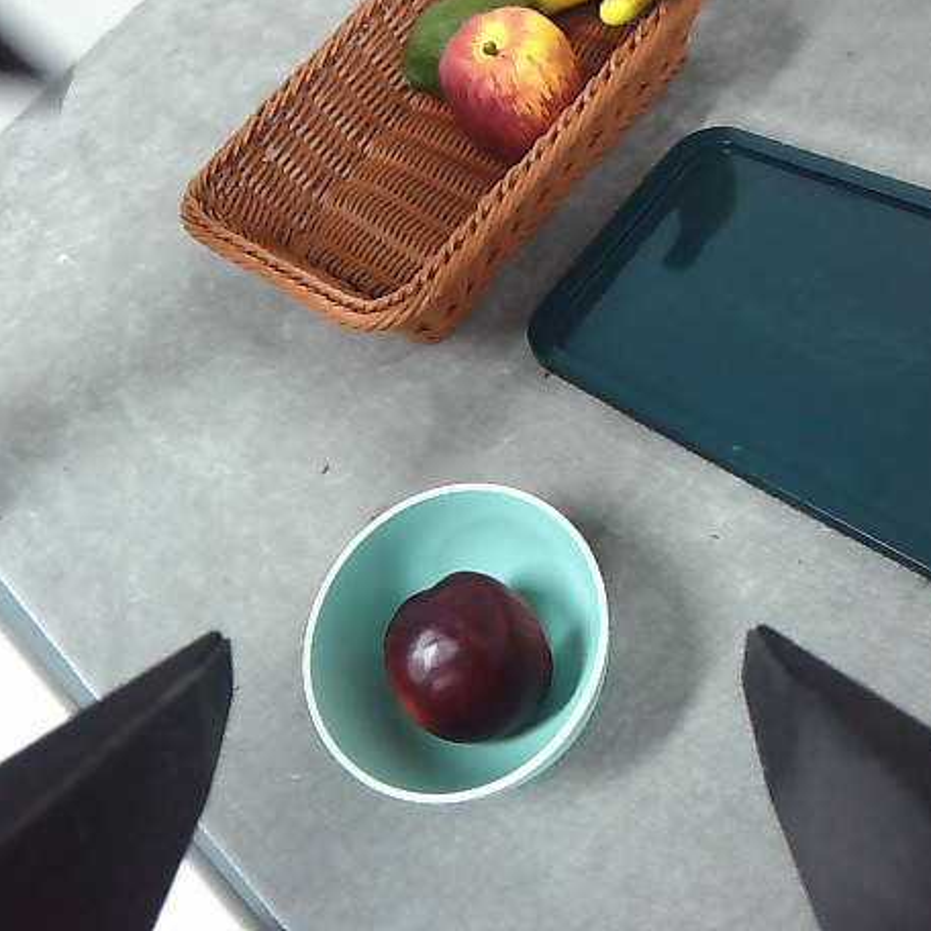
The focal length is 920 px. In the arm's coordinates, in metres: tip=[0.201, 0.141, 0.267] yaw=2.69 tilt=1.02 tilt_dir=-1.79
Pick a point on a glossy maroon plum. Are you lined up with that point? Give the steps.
Glossy maroon plum: pixel (468, 656)
Where the gripper would land, going straight down: (740, 915)
Gap right in the image ≈ -0.069 m
Gap up in the image ≈ 0.072 m
Image right, in the arm's axes = (cos(yaw), sin(yaw)) = (cos(2.69), sin(2.69)) = (-0.900, 0.436)
Image up, in the arm's axes = (-sin(yaw), cos(yaw)) = (-0.436, -0.900)
Move = gap right · image right + gap up · image up = -0.069 · (-0.900, 0.436) + 0.072 · (-0.436, -0.900) = (0.031, -0.095) m
New position = tip + move = (0.201, 0.141) + (0.031, -0.095) = (0.232, 0.046) m
Distance to move = √(0.031² + (-0.095)²) = 0.100 m
Lined up (within 0.02 m)? 0.100 ≥ 0.02, so no
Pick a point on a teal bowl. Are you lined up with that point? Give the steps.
Teal bowl: pixel (537, 548)
Where the gripper would land, going straight down: (740, 915)
Gap right in the image ≈ -0.054 m
Gap up in the image ≈ 0.128 m
Image right, in the arm's axes = (cos(yaw), sin(yaw)) = (cos(2.69), sin(2.69)) = (-0.900, 0.436)
Image up, in the arm's axes = (-sin(yaw), cos(yaw)) = (-0.436, -0.900)
Move = gap right · image right + gap up · image up = -0.054 · (-0.900, 0.436) + 0.128 · (-0.436, -0.900) = (-0.007, -0.139) m
New position = tip + move = (0.201, 0.141) + (-0.007, -0.139) = (0.194, 0.002) m
Distance to move = √((-0.007)² + (-0.139)²) = 0.139 m
Lined up (within 0.02 m)? 0.139 ≥ 0.02, so no
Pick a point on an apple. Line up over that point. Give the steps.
Apple: pixel (511, 74)
Where the gripper would land, going straight down: (740, 915)
Gap right in the image ≈ -0.044 m
Gap up in the image ≈ 0.364 m
Image right, in the arm's axes = (cos(yaw), sin(yaw)) = (cos(2.69), sin(2.69)) = (-0.900, 0.436)
Image up, in the arm's axes = (-sin(yaw), cos(yaw)) = (-0.436, -0.900)
Move = gap right · image right + gap up · image up = -0.044 · (-0.900, 0.436) + 0.364 · (-0.436, -0.900) = (-0.119, -0.347) m
New position = tip + move = (0.201, 0.141) + (-0.119, -0.347) = (0.082, -0.206) m
Distance to move = √((-0.119)² + (-0.347)²) = 0.367 m
Lined up before moving (within 0.02 m)? 0.367 ≥ 0.02, so no
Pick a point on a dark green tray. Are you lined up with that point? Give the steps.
Dark green tray: pixel (860, 370)
Where the gripper would land, going straight down: (740, 915)
Gap right in the image ≈ 0.083 m
Gap up in the image ≈ 0.204 m
Image right, in the arm's axes = (cos(yaw), sin(yaw)) = (cos(2.69), sin(2.69)) = (-0.900, 0.436)
Image up, in the arm's axes = (-sin(yaw), cos(yaw)) = (-0.436, -0.900)
Move = gap right · image right + gap up · image up = 0.083 · (-0.900, 0.436) + 0.204 · (-0.436, -0.900) = (-0.164, -0.147) m
New position = tip + move = (0.201, 0.141) + (-0.164, -0.147) = (0.037, -0.006) m
Distance to move = √((-0.164)² + (-0.147)²) = 0.220 m
Lined up (within 0.02 m)? 0.220 ≥ 0.02, so no
